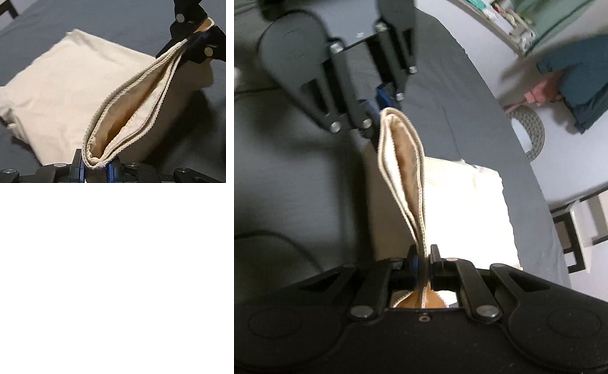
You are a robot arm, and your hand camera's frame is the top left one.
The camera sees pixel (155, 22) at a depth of 46 cm.
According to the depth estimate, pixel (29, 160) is 30 cm from the camera.
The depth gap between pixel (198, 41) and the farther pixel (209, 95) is 11 cm.
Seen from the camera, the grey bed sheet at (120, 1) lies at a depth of 57 cm.
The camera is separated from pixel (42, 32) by 56 cm.
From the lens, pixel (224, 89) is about 30 cm away.
